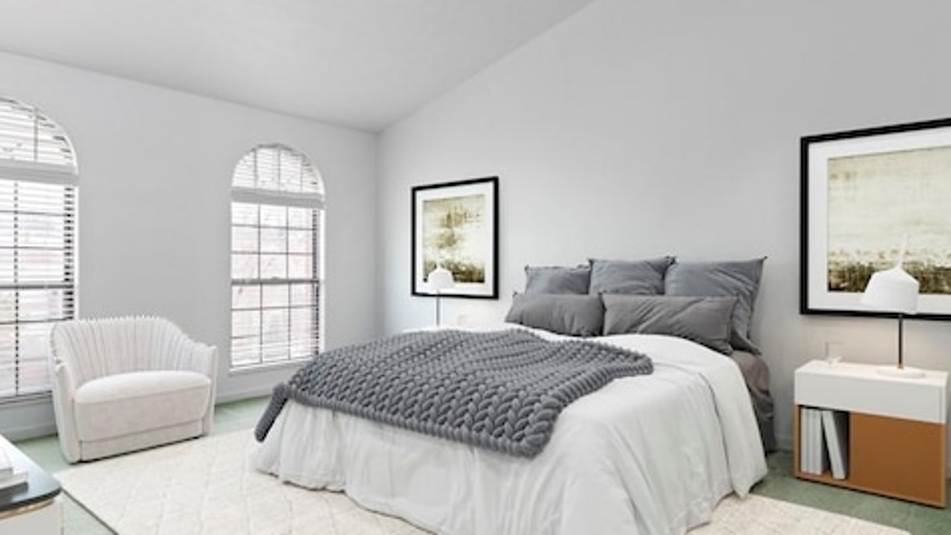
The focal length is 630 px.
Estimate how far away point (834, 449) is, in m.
3.160
